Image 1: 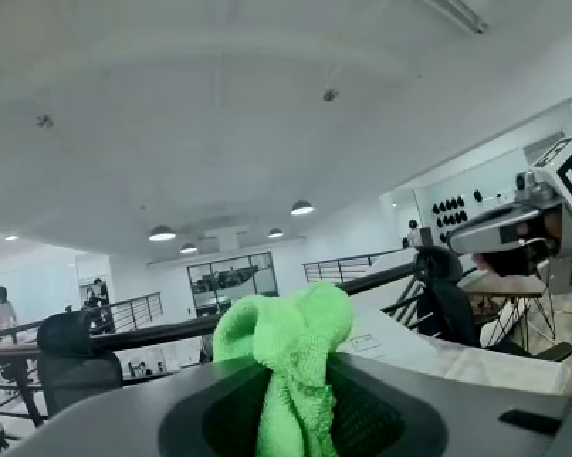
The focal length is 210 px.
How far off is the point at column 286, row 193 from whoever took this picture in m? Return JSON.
{"estimate_m": 5.6}
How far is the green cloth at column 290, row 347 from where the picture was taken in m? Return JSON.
{"estimate_m": 0.1}
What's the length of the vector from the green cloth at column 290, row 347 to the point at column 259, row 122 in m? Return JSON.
{"estimate_m": 3.7}
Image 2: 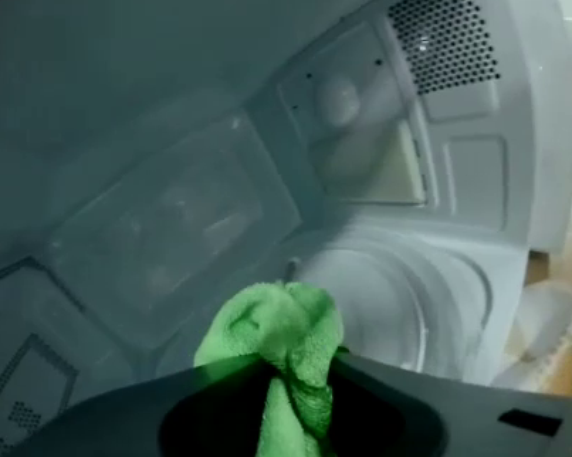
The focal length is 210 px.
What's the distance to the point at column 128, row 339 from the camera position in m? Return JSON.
{"estimate_m": 0.2}
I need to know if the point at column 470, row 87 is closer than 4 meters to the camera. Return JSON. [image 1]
{"estimate": true}
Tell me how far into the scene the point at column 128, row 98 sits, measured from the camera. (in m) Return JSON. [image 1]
{"estimate_m": 2.2}
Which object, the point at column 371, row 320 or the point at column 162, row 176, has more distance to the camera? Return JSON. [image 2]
{"estimate": "point at column 162, row 176"}
